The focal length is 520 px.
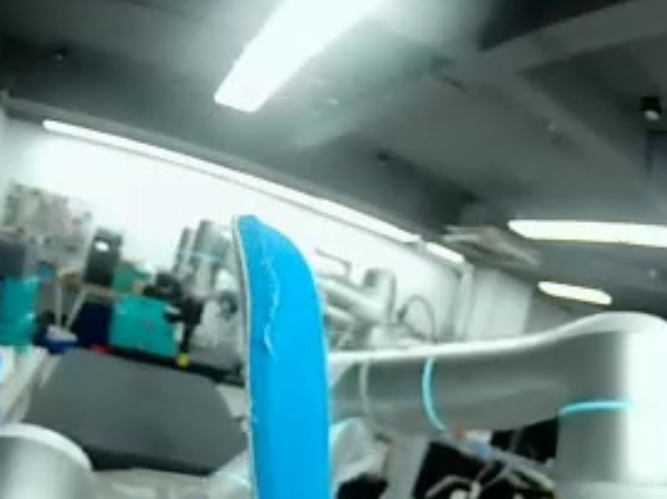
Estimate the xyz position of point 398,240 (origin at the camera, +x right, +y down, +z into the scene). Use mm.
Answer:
(678, -100, 5431)

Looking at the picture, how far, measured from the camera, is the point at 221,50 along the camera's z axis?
3728 millimetres

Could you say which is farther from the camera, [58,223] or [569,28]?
[58,223]

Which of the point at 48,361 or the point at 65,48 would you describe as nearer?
the point at 48,361

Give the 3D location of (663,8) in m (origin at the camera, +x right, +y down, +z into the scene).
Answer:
(1.357, -1.092, 1.698)

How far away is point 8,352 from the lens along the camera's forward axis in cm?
166.1

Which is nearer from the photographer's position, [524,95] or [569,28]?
[569,28]

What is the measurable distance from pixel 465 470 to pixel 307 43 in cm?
202.0

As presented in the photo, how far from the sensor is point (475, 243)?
5.339 m

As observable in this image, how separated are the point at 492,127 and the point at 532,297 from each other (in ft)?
8.470

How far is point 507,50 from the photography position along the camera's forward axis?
2.492 m

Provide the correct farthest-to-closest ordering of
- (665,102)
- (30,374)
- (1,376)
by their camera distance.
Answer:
1. (665,102)
2. (30,374)
3. (1,376)

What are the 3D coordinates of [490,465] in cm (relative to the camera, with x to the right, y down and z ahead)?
(72.5, 93.8, 213.1)

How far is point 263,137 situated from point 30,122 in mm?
2241

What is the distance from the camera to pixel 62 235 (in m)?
4.121

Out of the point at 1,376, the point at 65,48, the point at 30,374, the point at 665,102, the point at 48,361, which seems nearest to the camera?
the point at 1,376

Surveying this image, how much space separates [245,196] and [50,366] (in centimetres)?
331.0

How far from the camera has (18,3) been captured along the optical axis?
130.12 inches

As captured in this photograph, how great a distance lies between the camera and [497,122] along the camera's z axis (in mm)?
3682

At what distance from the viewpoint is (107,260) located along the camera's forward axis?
12.222 feet

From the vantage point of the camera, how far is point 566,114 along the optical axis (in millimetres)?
3048

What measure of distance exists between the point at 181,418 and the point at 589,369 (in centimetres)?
153.0

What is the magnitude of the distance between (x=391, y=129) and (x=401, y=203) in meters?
1.010
